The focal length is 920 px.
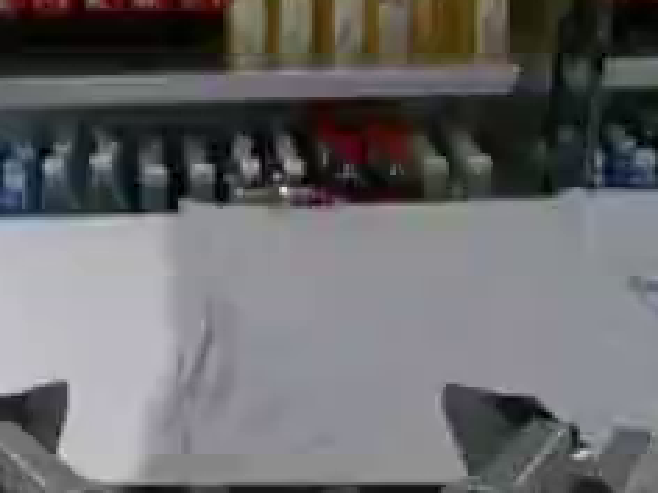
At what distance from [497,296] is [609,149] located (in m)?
1.111

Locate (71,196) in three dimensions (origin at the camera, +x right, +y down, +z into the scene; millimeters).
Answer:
(-385, -74, 1335)

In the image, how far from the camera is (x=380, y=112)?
5.154ft

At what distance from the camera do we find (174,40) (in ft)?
4.378

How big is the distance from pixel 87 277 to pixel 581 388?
0.898 ft

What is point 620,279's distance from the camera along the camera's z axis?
556 mm

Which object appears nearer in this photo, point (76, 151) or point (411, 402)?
point (411, 402)

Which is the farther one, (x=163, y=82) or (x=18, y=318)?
(x=163, y=82)

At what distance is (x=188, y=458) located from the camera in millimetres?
378

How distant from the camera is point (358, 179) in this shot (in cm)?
142.3

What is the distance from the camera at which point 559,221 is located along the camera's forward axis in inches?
24.96

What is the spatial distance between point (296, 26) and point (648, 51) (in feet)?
1.764

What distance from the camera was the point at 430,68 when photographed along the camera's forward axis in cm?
137.7

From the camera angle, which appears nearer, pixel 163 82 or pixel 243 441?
pixel 243 441

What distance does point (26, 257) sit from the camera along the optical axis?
1.817 ft

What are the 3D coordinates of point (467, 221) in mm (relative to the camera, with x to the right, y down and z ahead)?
(89, -18, 631)

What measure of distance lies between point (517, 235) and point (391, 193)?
83.5 cm

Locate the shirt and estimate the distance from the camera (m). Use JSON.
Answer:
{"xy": [648, 349], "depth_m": 0.483}
